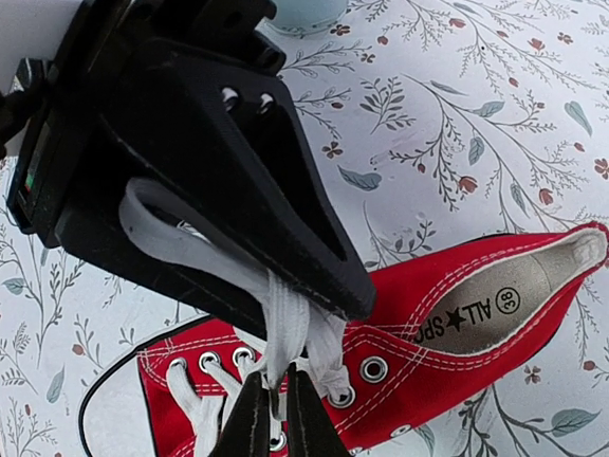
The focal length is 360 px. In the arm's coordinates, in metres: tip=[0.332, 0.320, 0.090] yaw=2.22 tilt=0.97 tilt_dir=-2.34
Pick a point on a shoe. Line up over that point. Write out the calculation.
Shoe: pixel (466, 311)
Going straight down, the gripper lands at: (277, 385)
Gap right in the image ≈ 0.077 m
Gap up in the image ≈ 0.025 m
Image right, in the arm's axes = (cos(yaw), sin(yaw)) = (cos(2.22), sin(2.22)) = (-0.605, 0.797)
Image up, in the arm's axes = (-sin(yaw), cos(yaw)) = (-0.797, -0.605)
Move = gap right × image right + gap up × image up = 0.077 × (-0.605, 0.797) + 0.025 × (-0.797, -0.605) = (-0.067, 0.046) m
Goal = tip + move = (0.332, 0.320) + (-0.067, 0.046) = (0.265, 0.366) m
Distance to move = √((-0.067)² + 0.046²) = 0.081 m
Lined up to begin with (within 0.02 m)? 0.081 ≥ 0.02, so no
